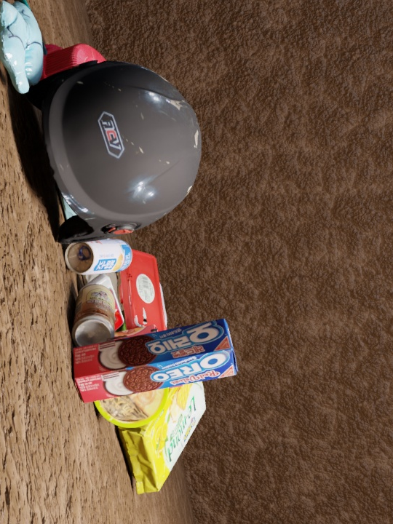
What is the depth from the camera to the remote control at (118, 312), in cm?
109.0
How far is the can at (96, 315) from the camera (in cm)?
94.7
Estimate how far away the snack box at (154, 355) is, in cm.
86.7
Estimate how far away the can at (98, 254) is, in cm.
102.6
